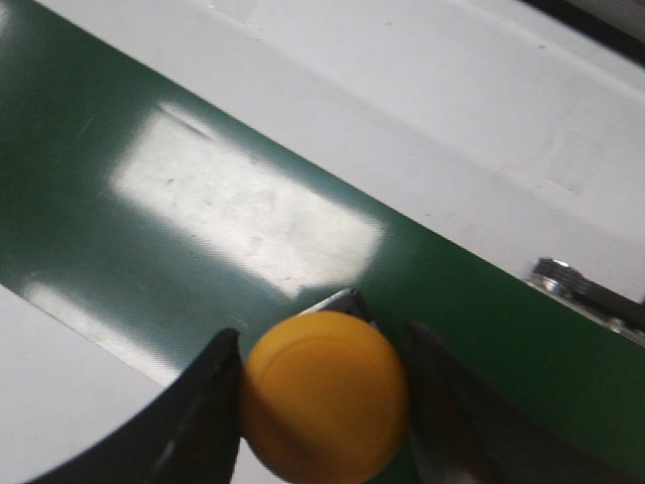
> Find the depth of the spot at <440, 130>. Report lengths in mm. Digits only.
357
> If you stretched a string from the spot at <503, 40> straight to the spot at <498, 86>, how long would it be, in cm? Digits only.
3.5
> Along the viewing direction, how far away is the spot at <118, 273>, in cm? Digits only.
28.1
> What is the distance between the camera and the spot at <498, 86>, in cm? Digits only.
36.2
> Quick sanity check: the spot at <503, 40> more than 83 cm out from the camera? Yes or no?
no
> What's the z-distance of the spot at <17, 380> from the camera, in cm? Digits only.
34.3
